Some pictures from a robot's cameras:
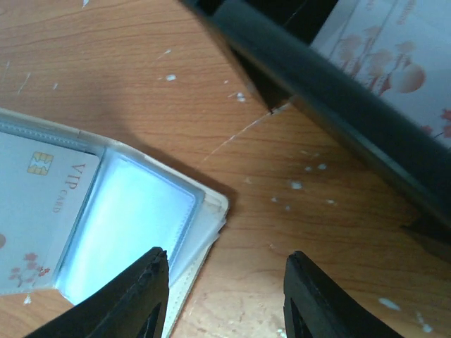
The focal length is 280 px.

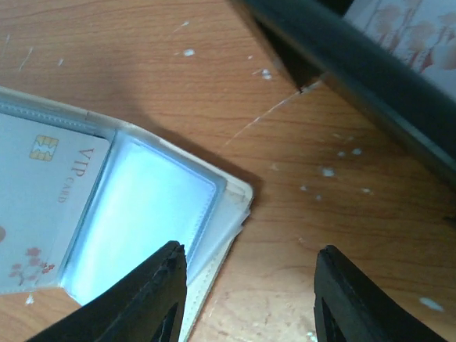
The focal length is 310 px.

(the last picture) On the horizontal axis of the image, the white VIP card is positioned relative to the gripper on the left.
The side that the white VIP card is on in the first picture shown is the left.
